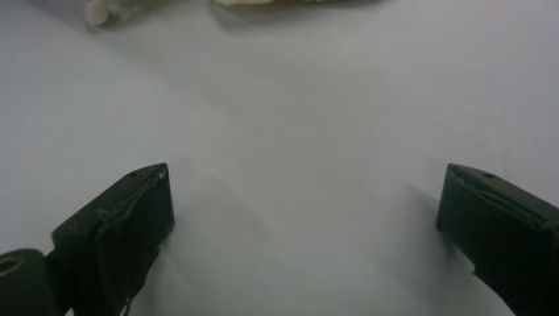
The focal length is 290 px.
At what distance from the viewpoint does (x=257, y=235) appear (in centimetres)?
9.6

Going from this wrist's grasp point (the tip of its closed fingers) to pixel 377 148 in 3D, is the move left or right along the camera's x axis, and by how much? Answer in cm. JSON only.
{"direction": "right", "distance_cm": 3.0}

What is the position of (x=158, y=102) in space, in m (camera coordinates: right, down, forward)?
(-0.052, -0.024, 0.123)

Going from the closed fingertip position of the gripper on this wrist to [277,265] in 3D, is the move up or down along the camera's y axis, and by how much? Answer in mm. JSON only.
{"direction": "down", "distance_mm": 28}

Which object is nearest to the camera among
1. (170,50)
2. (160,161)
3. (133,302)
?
(133,302)

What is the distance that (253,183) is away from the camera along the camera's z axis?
0.346 feet

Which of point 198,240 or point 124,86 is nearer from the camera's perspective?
point 198,240

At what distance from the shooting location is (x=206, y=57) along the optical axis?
0.445 ft

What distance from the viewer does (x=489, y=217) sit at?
0.067 meters

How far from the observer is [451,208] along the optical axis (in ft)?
0.257

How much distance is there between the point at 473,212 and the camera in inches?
2.79

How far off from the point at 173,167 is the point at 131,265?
1.85 inches

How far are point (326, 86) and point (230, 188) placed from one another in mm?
62

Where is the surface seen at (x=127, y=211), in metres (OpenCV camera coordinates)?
(-0.034, 0.012, 0.063)

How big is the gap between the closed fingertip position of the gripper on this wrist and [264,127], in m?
0.025

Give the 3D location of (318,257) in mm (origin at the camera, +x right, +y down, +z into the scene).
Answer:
(13, 33, 93)

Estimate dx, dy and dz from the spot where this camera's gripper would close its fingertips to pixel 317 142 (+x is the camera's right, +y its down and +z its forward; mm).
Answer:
(6, -12, 1)

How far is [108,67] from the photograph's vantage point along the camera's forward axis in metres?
0.133

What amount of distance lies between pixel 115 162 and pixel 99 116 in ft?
0.083

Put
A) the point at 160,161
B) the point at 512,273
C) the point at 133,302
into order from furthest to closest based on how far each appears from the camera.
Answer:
the point at 160,161, the point at 133,302, the point at 512,273

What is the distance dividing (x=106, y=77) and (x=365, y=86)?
0.118 m

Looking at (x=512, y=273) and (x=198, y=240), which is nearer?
(x=512, y=273)

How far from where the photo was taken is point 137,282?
0.222ft

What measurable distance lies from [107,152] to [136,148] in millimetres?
11

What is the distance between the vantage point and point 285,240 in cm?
9.6

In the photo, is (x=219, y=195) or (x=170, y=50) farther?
(x=170, y=50)

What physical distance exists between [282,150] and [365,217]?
0.039 meters
